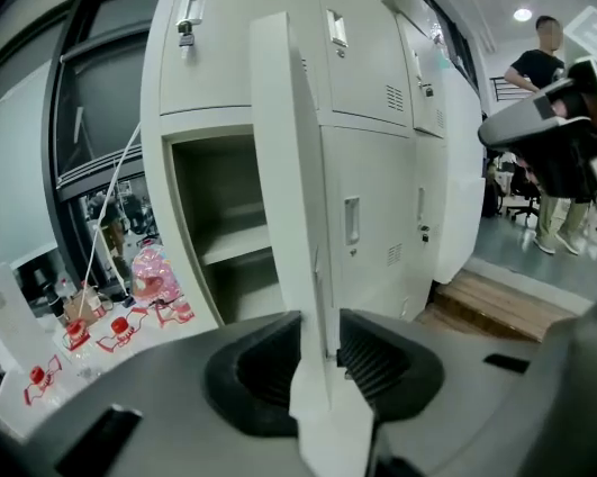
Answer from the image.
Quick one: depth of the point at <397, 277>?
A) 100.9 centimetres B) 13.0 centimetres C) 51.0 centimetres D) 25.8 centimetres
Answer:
C)
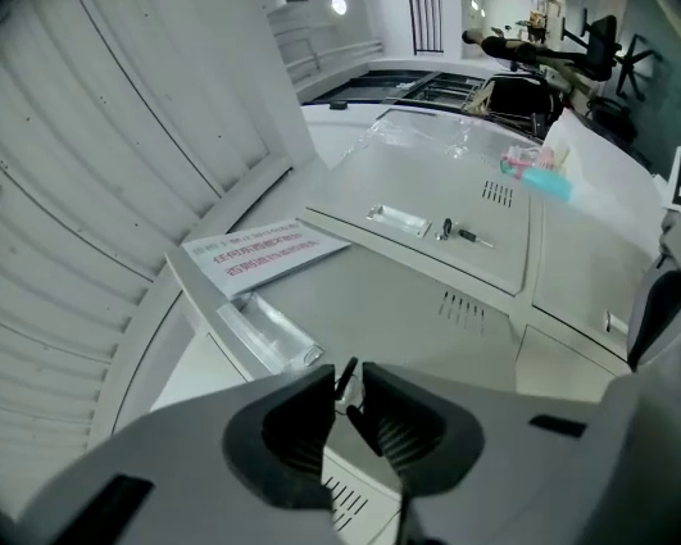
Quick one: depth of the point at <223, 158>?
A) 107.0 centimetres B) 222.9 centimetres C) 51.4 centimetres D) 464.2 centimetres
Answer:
A)
